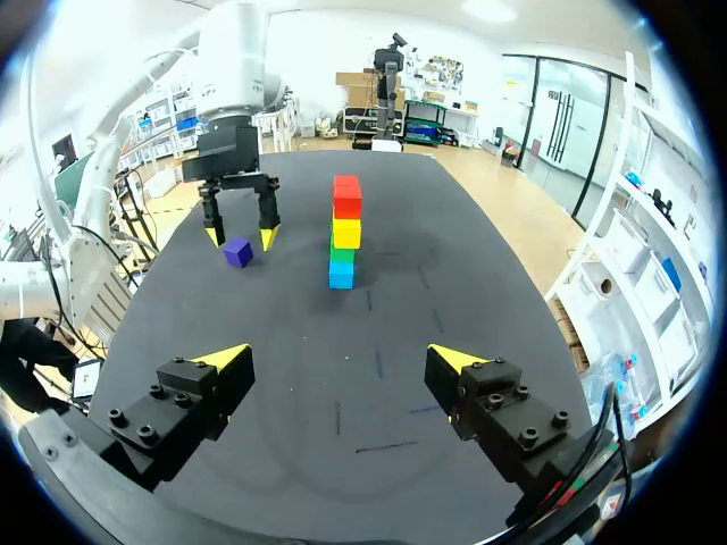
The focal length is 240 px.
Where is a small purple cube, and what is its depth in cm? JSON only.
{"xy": [239, 252], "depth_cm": 32.0}
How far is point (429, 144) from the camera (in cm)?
373.3
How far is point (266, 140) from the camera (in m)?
3.188
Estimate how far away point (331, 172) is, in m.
0.601
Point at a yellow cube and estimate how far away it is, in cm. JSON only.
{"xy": [347, 229], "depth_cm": 26.7}
